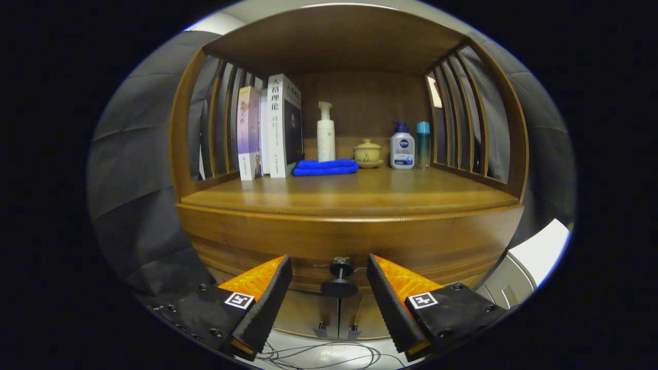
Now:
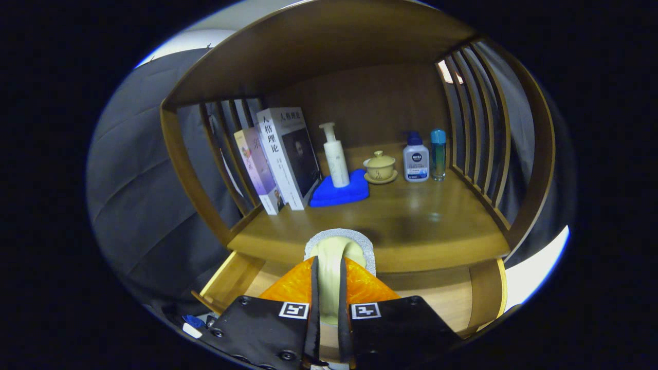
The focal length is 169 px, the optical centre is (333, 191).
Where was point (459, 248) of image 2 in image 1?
[470, 196]
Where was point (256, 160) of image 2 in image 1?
[250, 117]
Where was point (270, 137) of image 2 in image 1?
[274, 97]
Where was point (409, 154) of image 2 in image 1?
[397, 140]
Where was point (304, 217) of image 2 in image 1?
[283, 183]
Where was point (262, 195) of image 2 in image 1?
[242, 154]
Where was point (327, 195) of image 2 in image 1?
[314, 165]
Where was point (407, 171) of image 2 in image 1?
[394, 157]
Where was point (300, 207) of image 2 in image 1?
[281, 174]
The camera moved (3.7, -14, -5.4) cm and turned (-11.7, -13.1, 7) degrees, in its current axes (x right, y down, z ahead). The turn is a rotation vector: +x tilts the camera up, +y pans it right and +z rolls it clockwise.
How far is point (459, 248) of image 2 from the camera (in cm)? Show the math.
Match in image 1: (470, 196)
Lens distortion: too large to triangulate
Depth by eye ≈ 17.4 cm
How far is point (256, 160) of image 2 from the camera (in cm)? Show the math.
Match in image 1: (250, 117)
Lens distortion: too large to triangulate
Depth by eye ≈ 33.4 cm
